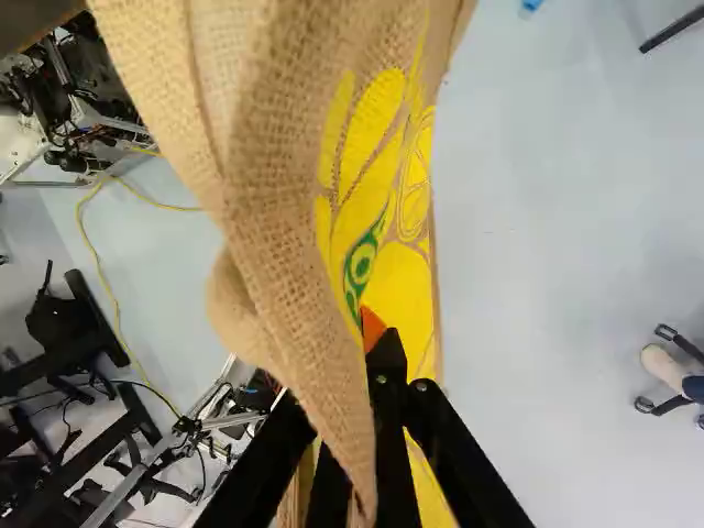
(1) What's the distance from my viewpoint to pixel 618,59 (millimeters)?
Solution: approximately 893 millimeters
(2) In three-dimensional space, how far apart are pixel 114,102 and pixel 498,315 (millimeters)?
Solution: approximately 1723 millimeters
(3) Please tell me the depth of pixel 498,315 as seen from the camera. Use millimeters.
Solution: approximately 1198 millimeters
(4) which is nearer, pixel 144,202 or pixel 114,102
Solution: pixel 114,102
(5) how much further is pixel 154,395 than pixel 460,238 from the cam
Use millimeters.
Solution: approximately 399 millimeters
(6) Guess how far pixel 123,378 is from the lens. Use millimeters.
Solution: approximately 1514 millimeters
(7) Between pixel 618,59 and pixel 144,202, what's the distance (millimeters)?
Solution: approximately 2041 millimeters
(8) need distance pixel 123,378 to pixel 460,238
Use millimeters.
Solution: approximately 2031 millimeters
